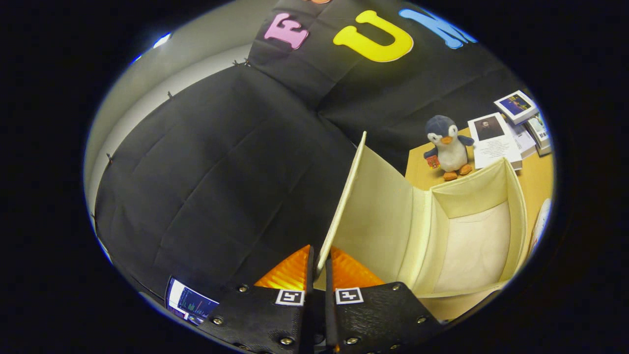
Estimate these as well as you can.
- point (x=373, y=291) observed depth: 6 centimeters
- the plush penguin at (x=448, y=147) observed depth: 36 centimeters
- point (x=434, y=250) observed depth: 24 centimeters
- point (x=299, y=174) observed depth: 80 centimeters
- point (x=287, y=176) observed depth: 76 centimeters
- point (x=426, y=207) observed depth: 28 centimeters
